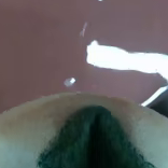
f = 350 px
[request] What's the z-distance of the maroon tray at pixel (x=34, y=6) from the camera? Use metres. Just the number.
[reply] 0.224
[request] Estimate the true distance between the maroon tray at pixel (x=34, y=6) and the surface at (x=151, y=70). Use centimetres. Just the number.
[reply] 8.7
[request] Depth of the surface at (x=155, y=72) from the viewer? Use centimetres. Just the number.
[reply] 23.9
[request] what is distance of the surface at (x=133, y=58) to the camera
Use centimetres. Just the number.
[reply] 23.6
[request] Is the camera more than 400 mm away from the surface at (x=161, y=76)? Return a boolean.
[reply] False
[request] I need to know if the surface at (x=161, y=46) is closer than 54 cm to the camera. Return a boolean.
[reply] True
